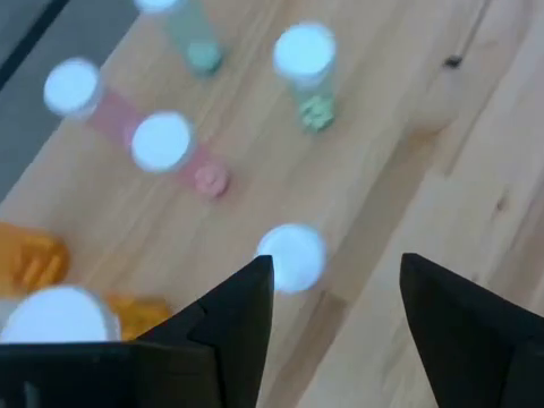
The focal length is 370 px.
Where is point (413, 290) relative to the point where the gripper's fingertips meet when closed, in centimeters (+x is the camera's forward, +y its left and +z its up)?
(-1.5, -1.7, -0.3)

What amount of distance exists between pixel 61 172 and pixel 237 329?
216 mm

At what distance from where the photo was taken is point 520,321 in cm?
6.1

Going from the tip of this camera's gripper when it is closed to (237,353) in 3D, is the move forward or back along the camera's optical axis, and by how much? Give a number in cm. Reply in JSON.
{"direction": "back", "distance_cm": 3.8}

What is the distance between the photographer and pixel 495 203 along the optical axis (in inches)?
12.69

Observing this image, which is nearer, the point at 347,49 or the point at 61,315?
the point at 61,315

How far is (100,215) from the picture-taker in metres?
0.229

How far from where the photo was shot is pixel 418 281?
89 millimetres

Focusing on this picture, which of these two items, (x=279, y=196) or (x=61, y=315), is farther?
(x=279, y=196)

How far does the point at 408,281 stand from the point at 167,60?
217 millimetres

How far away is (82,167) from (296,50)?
0.157 m

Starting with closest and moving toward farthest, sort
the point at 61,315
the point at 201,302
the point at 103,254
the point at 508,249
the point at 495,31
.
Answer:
the point at 201,302
the point at 61,315
the point at 103,254
the point at 508,249
the point at 495,31

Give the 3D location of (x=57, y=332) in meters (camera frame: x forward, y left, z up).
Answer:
(0.145, 0.081, -0.049)

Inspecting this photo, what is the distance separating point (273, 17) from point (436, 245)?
0.234 m

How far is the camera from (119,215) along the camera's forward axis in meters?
0.226

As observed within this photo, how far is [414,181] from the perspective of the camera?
34.2 centimetres

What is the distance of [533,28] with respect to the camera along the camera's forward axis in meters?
0.354

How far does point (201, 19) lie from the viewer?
0.208m

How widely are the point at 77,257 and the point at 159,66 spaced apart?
13.0 cm

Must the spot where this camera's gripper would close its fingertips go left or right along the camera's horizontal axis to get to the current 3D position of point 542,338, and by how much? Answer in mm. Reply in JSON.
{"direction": "right", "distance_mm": 24}

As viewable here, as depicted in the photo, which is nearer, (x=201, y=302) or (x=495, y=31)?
(x=201, y=302)

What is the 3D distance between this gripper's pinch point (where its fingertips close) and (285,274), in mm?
34

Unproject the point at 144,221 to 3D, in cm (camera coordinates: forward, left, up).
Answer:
(22.2, 7.4, -1.0)

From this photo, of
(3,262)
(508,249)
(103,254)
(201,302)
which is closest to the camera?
(201,302)

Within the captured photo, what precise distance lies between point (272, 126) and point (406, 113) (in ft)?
0.259

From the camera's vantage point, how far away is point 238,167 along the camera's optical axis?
0.219 meters

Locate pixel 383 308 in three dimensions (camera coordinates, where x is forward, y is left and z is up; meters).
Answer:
(0.320, -0.100, -0.094)
